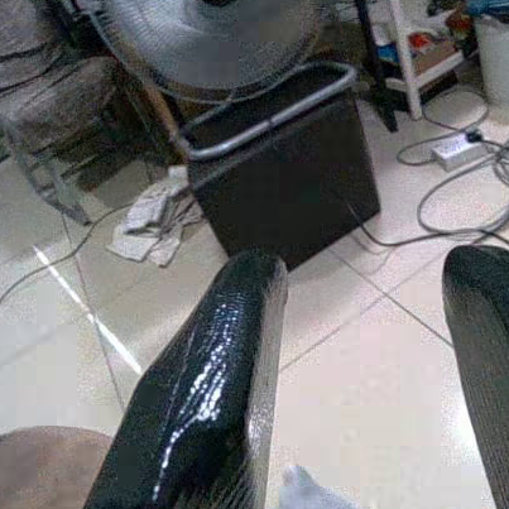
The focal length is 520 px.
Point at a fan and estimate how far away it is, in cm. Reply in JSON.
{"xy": [214, 9], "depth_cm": 93.1}
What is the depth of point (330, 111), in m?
1.03
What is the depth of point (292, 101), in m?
1.04
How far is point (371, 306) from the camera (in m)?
1.00
